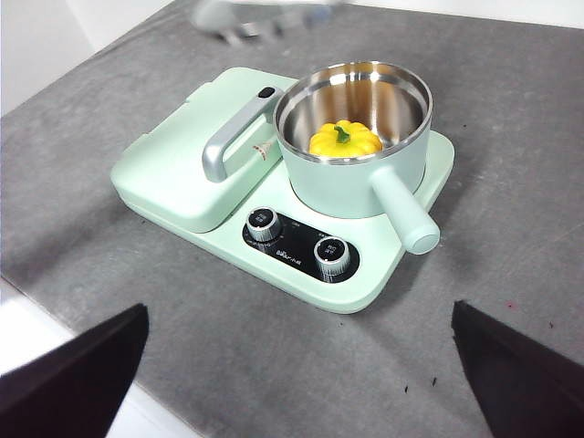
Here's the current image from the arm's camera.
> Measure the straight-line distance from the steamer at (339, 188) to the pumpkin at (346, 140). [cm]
Approximately 4.7 cm.
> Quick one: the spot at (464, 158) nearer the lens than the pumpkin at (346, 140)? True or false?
False.
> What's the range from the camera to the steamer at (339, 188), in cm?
Approximately 39.8 cm.
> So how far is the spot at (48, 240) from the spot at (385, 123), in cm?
Approximately 46.9 cm.
